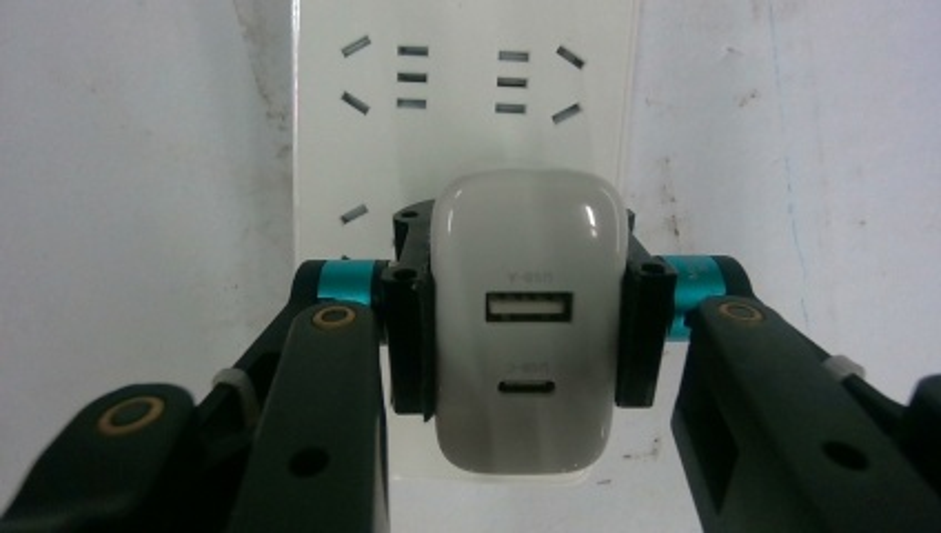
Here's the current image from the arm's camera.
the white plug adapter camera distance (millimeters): 61
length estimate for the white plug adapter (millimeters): 41
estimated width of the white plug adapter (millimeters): 24
